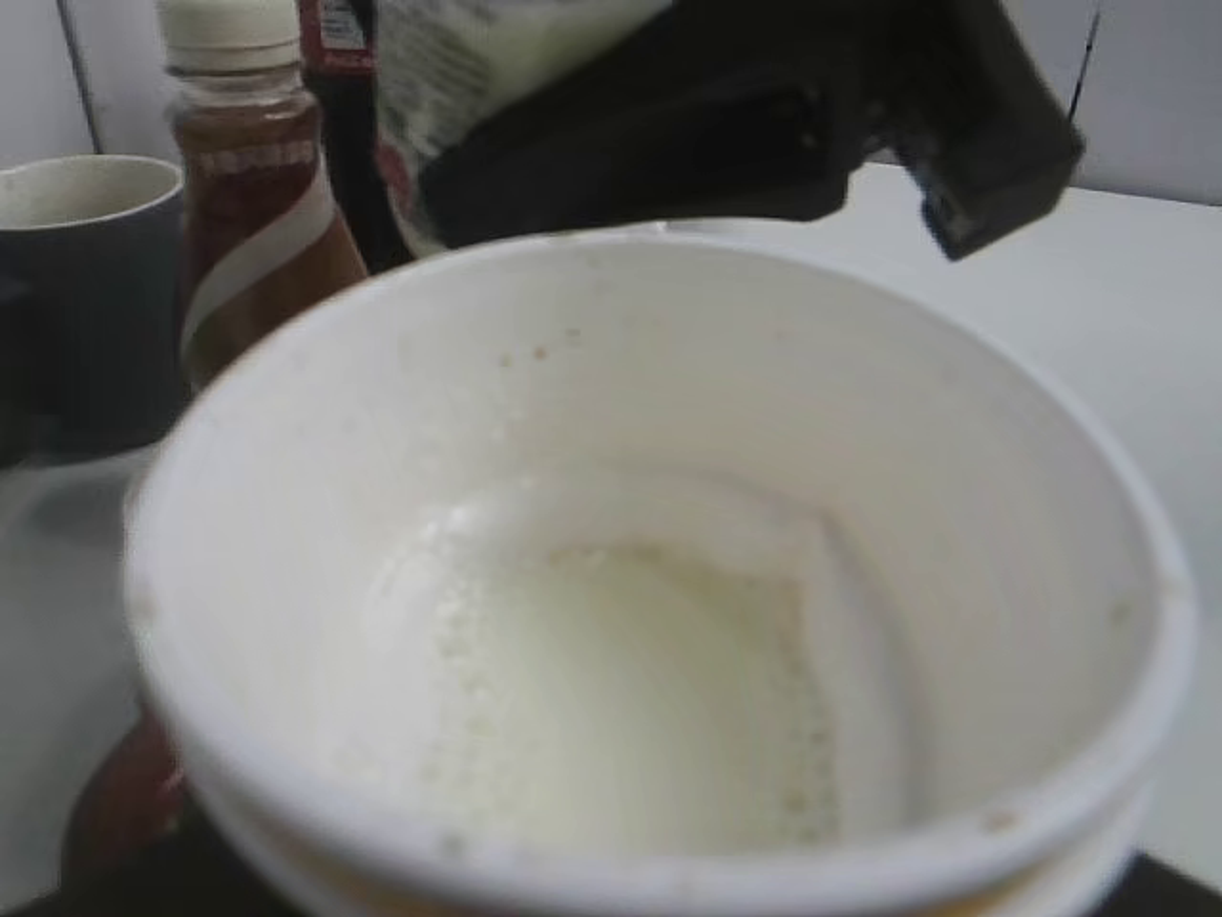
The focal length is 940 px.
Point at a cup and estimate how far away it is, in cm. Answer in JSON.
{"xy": [90, 224], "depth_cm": 29.9}
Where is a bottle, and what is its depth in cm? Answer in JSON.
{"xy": [270, 247], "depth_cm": 24.1}
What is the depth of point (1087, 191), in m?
0.58
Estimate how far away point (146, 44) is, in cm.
42.2
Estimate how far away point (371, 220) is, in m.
0.39
